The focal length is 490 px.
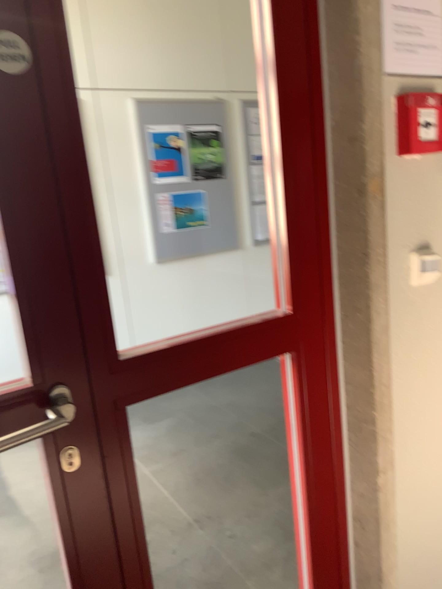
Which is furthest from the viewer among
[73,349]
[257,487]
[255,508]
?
[257,487]

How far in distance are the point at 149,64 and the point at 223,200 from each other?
46.0 inches

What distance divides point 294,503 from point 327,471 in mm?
113

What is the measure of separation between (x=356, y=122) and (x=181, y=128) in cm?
297

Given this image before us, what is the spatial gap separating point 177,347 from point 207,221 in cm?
315

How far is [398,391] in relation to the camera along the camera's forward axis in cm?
127

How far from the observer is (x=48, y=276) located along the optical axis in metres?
0.79

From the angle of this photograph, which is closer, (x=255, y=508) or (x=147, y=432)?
(x=255, y=508)

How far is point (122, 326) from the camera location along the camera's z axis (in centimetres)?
378

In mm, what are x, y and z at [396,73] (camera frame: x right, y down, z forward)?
(399, -502, 1118)

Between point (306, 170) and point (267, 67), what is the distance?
23 centimetres

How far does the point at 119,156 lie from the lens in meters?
3.56

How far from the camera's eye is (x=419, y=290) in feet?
4.04

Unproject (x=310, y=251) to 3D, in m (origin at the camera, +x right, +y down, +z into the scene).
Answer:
(0.20, -0.09, 1.10)

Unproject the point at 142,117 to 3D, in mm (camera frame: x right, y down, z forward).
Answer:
(-585, -1297, 3604)

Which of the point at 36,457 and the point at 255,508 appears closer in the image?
the point at 255,508

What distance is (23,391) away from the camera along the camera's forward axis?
823 millimetres

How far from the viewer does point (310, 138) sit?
1058mm

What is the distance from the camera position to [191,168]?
12.7 ft

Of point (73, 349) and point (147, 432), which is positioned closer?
point (73, 349)

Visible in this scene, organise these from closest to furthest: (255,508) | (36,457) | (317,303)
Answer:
(317,303)
(255,508)
(36,457)

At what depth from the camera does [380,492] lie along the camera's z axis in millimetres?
1219

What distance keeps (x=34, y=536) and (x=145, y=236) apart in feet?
7.22
